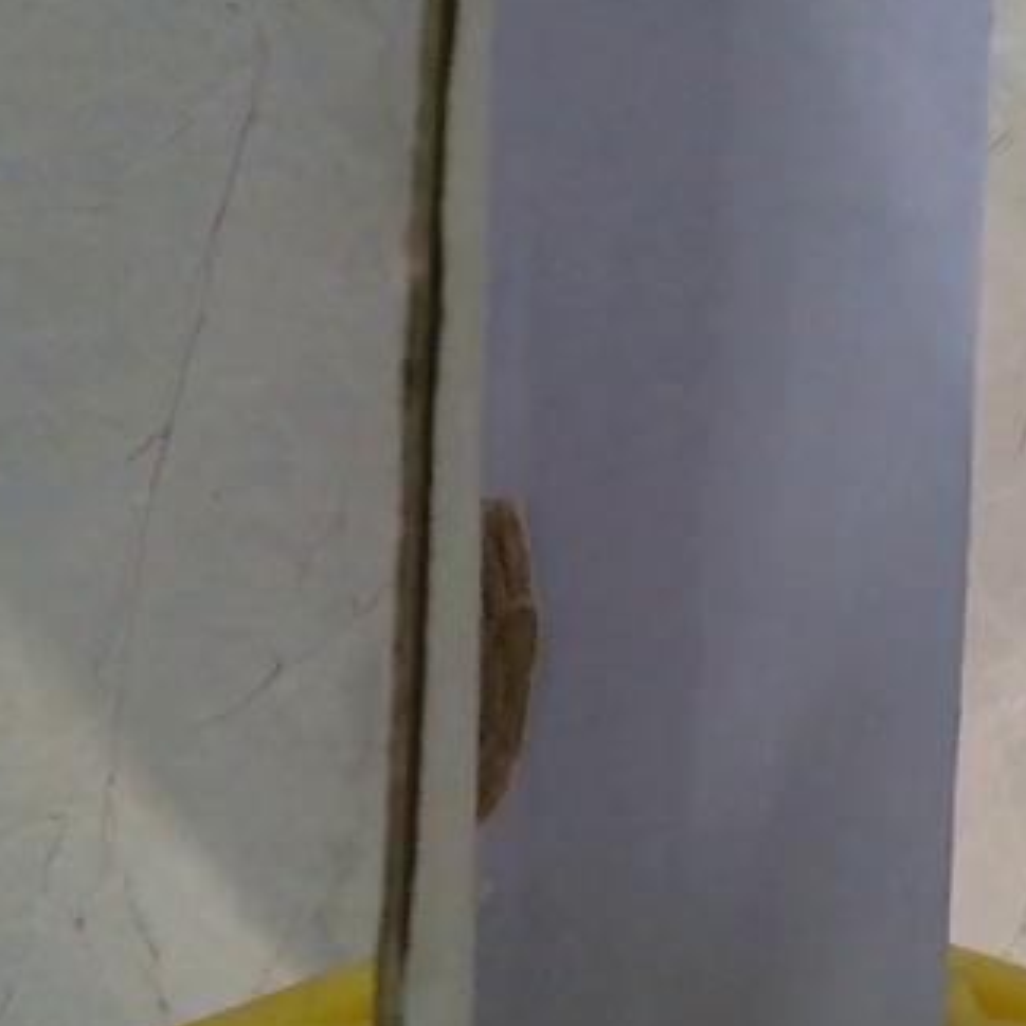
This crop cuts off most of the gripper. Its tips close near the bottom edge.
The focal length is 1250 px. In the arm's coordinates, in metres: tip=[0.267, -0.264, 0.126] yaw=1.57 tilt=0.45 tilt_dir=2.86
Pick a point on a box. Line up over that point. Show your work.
Box: pixel (716, 411)
Going straight down, the gripper lands at: (675, 1013)
Gap right in the picture ≈ -0.001 m
Gap up in the picture ≈ 0.042 m
Picture right, in the arm's axes = (cos(yaw), sin(yaw)) = (cos(1.57), sin(1.57)) = (0.001, 1.000)
Picture up, in the arm's axes = (-sin(yaw), cos(yaw)) = (-1.000, 0.001)
Move = gap right · picture right + gap up · picture up = -0.001 · (0.001, 1.000) + 0.042 · (-1.000, 0.001) = (-0.042, -0.001) m
New position = tip + move = (0.267, -0.264) + (-0.042, -0.001) = (0.225, -0.265) m
Length of the move = √((-0.042)² + (-0.001)²) = 0.042 m
Lined up to begin with (within 0.02 m)? 0.042 ≥ 0.02, so no
